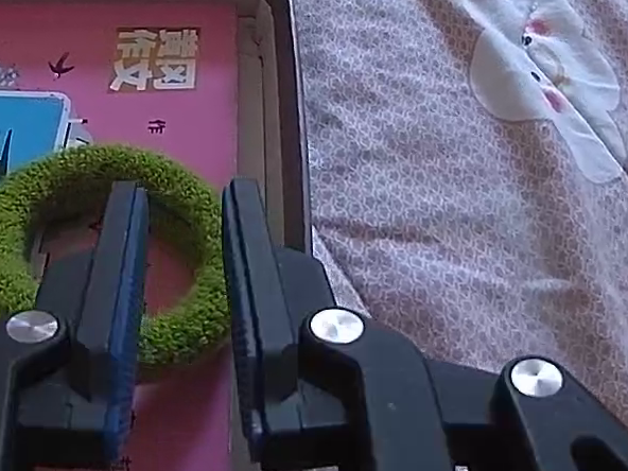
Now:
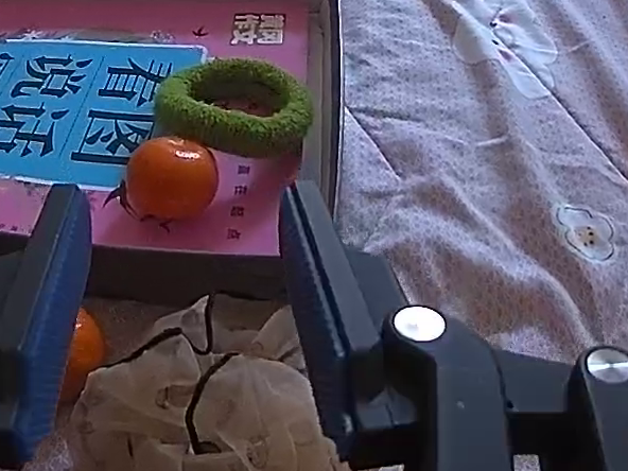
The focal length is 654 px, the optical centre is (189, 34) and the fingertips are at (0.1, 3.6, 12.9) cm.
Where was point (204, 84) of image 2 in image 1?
[54, 200]
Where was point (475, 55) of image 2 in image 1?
[512, 107]
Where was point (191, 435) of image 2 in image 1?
out of view
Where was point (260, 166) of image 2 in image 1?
[147, 392]
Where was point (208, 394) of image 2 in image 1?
out of view
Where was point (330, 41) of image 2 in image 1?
[277, 87]
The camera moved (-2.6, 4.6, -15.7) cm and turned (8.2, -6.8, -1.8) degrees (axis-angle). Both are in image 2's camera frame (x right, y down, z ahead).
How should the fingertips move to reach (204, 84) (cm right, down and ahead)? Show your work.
Match in image 1: (54, 200)
Lens distortion: small
Corrected for the turn = (54, 200) rotated by (-8.2, 6.8, 1.8) degrees = (122, 297)
Parallax in y = 297 − 84 = 213 px
Pixels from centre = 297 − 34 = 263 px
Depth = (focal length × move down − pixels from centre × move ahead) ÷ parallax = (654 × 4.6 − 263 × (-15.7)) ÷ 213 = (3008.4 − (-4129.1)) ÷ 213 = 7137.5 ÷ 213 = 33.5 cm
Right of the camera = (x − centre x) × depth ÷ focal length = (204 − 189) × 33.5 ÷ 654 = 0.8 cm
Down from the camera = (y − centre y) × depth ÷ focal length = (84 − 34) × 33.5 ÷ 654 = 2.6 cm
From the fingertips = (right, down, depth) − fingertips = (0.8, 2.6, 33.5) − (0.1, 3.6, 12.9) = (0.7, -1.0, 20.6) cm
Between the fingers? no
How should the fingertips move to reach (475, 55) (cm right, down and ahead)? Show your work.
Match in image 1: (512, 107)
Lens distortion: noticeable, but triangulation still works here
Corrected for the turn = (512, 107) rotated by (-8.2, 6.8, 1.8) degrees = (622, 226)
Parallax in y = 226 − 55 = 171 px
Pixels from centre = 226 − 34 = 192 px
Depth = (focal length × move down − pixels from centre × move ahead) ÷ parallax = (654 × 4.6 − 192 × (-15.7)) ÷ 171 = (3008.4 − (-3014.4)) ÷ 171 = 6022.8 ÷ 171 = 35.2 cm
Right of the camera ≈ 16.5 cm
Down from the camera ≈ 1.2 cm
From the fingertips = (right, down, depth) − fingertips = (16.5, 1.2, 35.2) − (0.1, 3.6, 12.9) = (16.4, -2.4, 22.3) cm
Between the fingers? no
